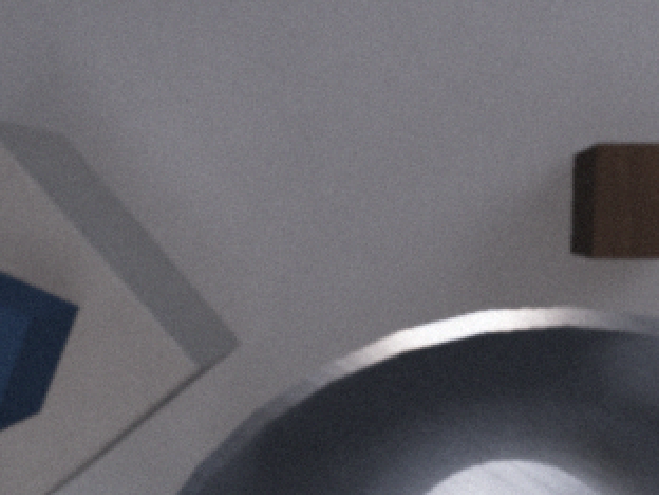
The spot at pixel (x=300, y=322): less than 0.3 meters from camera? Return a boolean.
True
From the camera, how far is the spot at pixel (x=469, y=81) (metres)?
Approx. 0.167 meters.
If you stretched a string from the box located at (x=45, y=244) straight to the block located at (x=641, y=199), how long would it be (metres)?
Approx. 0.130 meters.
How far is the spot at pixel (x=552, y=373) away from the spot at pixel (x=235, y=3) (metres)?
Approx. 0.121 meters.
